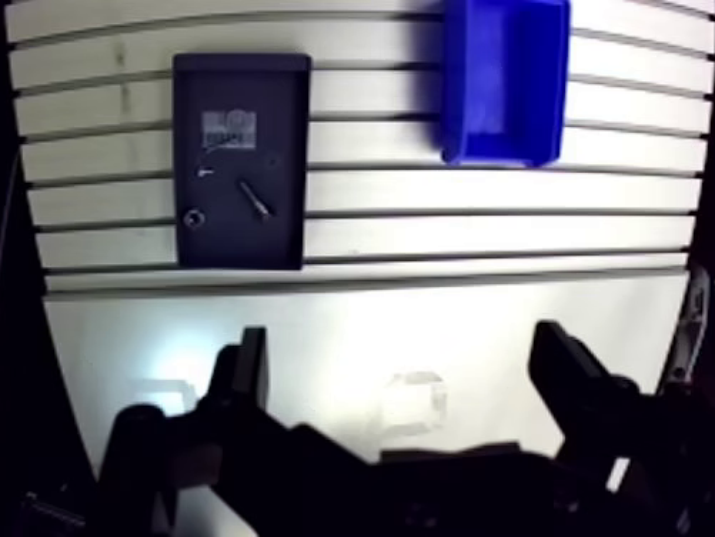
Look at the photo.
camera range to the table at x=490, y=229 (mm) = 566
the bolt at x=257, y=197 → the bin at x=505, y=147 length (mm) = 251
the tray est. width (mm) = 128
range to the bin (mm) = 507
